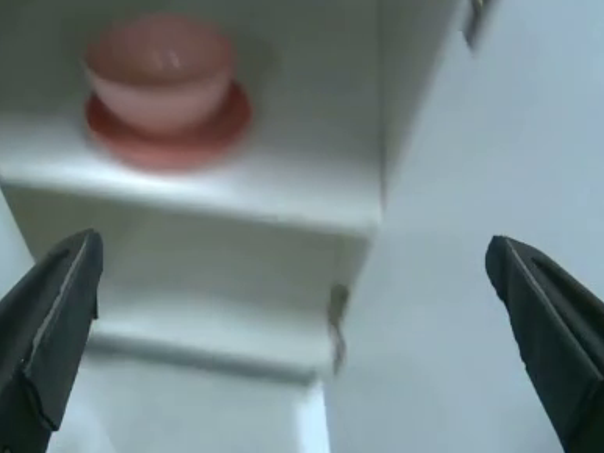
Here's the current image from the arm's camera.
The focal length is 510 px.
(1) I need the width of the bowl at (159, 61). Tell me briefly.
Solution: The bowl at (159, 61) is roughly 14.1 centimetres across.
